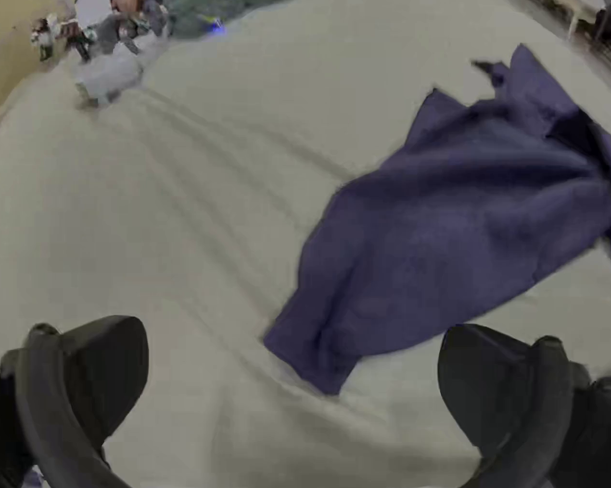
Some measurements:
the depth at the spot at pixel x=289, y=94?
It's about 32.6 cm away.

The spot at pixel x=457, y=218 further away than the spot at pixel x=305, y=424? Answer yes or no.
yes

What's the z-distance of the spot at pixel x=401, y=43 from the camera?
The spot at pixel x=401, y=43 sits about 36.6 cm away.

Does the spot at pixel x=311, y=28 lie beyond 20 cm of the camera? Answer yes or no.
yes

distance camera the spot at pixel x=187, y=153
That's 30.1 cm.

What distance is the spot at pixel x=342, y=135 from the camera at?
About 29.1 cm.

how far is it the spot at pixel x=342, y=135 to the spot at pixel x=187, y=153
It comes to 18.9 cm.

